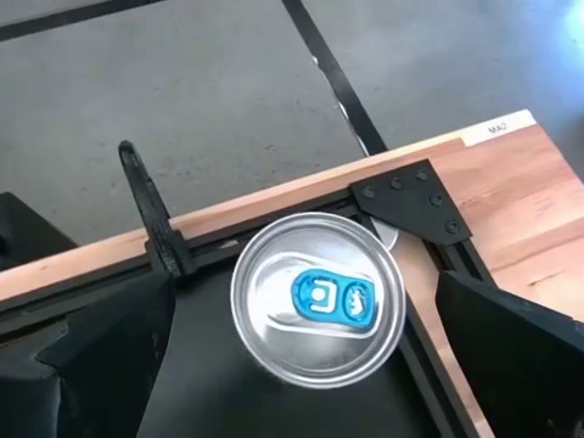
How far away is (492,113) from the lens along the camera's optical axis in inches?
51.38

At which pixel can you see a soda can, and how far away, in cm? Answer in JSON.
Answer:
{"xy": [320, 299], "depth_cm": 11.8}

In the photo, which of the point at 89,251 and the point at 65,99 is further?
the point at 65,99

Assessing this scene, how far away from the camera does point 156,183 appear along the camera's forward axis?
3.733ft

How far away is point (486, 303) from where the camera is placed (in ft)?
0.288

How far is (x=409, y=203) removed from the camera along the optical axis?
0.850ft

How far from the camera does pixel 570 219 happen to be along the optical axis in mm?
287

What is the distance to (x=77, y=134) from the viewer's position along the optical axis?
3.876ft

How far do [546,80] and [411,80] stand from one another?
0.449 metres

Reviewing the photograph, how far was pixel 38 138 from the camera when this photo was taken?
1.166 meters

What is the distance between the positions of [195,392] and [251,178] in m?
0.971

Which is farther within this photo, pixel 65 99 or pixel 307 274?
pixel 65 99

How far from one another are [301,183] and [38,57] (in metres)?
1.424

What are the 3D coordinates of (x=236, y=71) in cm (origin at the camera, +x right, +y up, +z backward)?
(-18.9, 49.9, -132.6)

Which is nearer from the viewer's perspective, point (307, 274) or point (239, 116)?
point (307, 274)

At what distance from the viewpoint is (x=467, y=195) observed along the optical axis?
0.289m

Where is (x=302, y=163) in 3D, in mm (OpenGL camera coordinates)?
(29, 167, -1205)

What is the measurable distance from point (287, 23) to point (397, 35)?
39.5cm
